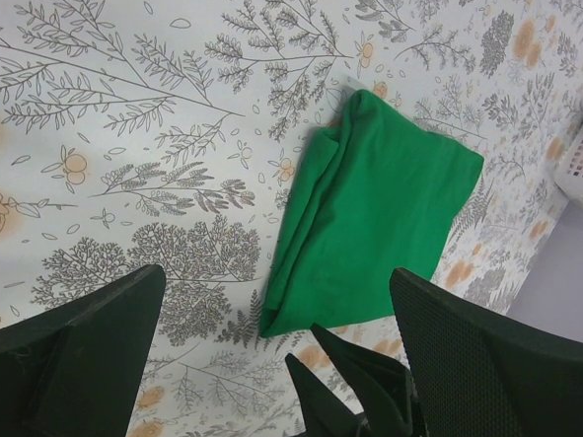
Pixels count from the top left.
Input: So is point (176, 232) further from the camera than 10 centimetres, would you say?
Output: yes
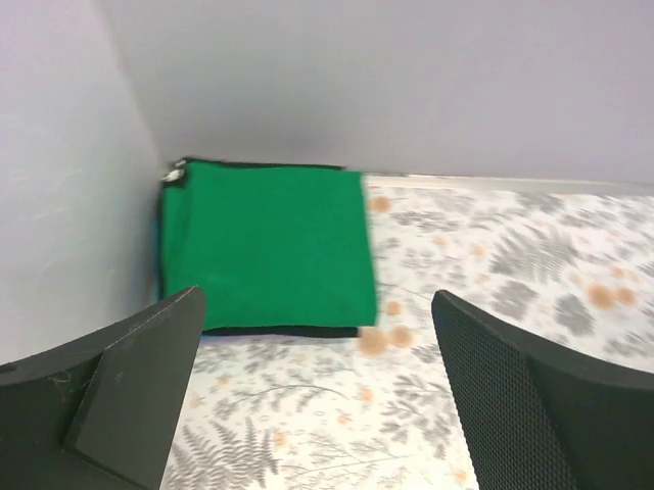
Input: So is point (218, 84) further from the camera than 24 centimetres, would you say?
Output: yes
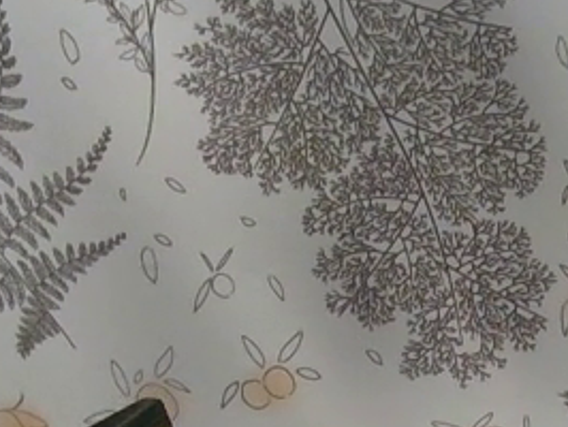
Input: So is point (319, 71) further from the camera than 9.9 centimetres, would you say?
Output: yes
